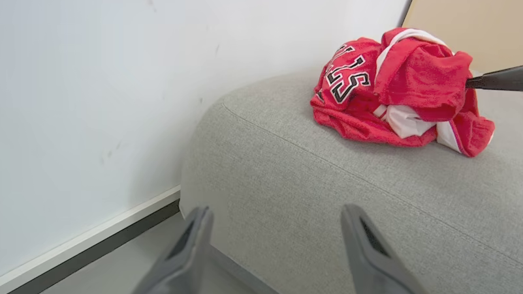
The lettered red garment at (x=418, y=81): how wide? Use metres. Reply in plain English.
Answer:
To fit around the lettered red garment at (x=418, y=81), the fingers should spread 0.141 metres.
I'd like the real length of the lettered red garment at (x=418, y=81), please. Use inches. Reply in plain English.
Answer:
The longest visible dimension of the lettered red garment at (x=418, y=81) is 8.0 inches.
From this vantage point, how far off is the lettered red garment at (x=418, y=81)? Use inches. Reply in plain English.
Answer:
In this image, the depth of the lettered red garment at (x=418, y=81) is roughly 15.0 inches.
